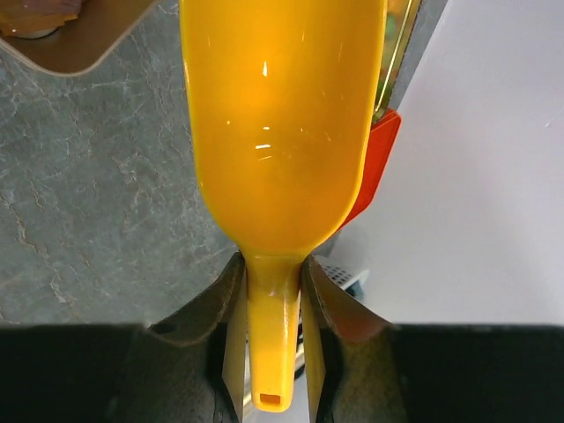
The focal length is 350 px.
closer: the surface at (331, 322) or the surface at (294, 91)	the surface at (331, 322)
